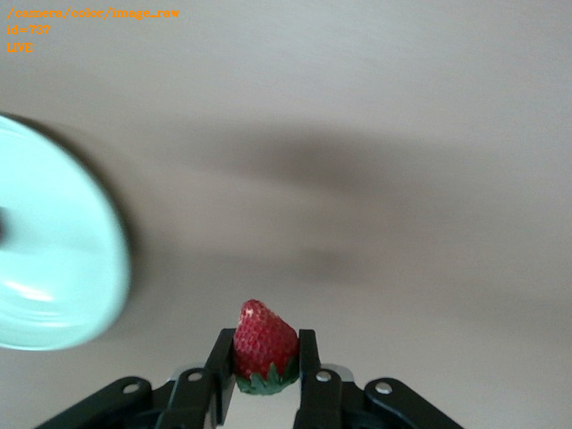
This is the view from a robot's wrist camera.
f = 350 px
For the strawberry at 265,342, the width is 27 mm.
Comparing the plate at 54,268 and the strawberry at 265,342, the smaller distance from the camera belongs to the strawberry.
